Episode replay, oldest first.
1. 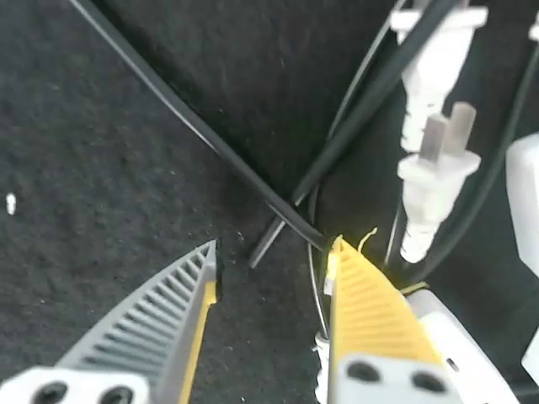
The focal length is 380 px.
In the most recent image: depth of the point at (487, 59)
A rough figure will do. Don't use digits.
one hundred nine millimetres
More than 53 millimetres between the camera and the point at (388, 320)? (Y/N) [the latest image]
Y
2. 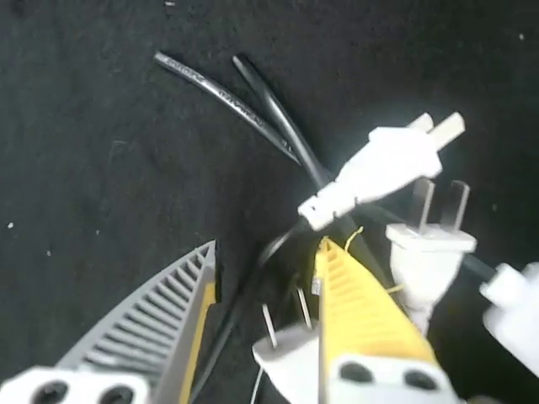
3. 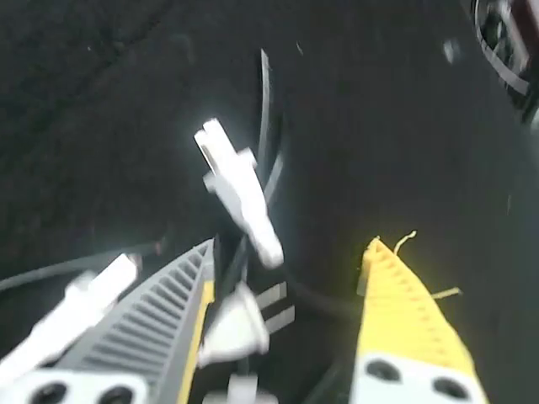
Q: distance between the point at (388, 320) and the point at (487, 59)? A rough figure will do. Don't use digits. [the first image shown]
seventy-eight millimetres
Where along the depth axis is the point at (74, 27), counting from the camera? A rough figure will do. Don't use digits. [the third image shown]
one hundred twenty-six millimetres
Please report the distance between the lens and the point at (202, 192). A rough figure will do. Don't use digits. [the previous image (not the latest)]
one hundred thirty-one millimetres
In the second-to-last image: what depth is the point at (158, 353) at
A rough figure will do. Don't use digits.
eighty-three millimetres
